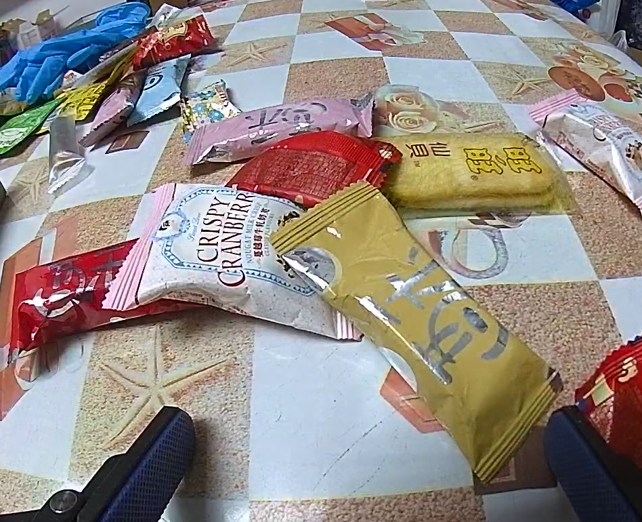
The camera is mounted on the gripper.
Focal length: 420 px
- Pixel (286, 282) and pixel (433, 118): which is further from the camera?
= pixel (433, 118)
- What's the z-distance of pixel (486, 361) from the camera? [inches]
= 3.9
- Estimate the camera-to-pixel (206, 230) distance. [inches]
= 5.0
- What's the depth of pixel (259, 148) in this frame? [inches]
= 7.2
